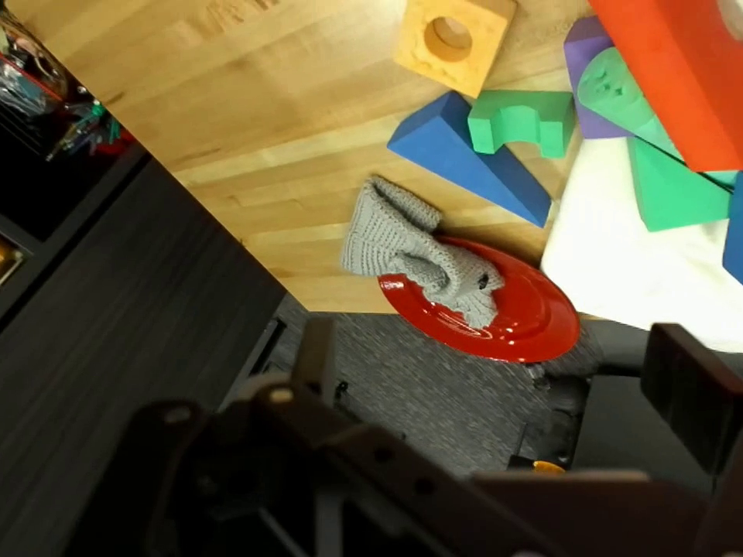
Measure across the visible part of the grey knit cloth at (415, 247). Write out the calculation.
Real size ≈ 19.4 cm
Edge pixels: (351, 218), (501, 286)
Apparent size = sqrt((501 - 351)^2 + (286 - 218)^2) = 165 px
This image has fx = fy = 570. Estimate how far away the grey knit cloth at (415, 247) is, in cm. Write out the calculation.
Distance = focal length * real size / apparent size = 570 * 19.4 / 165 = 67.0 cm
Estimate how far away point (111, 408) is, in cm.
106.3
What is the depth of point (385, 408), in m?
4.582
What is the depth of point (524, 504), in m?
0.089
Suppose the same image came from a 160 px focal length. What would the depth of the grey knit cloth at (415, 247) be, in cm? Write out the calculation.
Distance = focal length * real size / apparent size = 160 * 19.4 / 165 = 18.8 cm
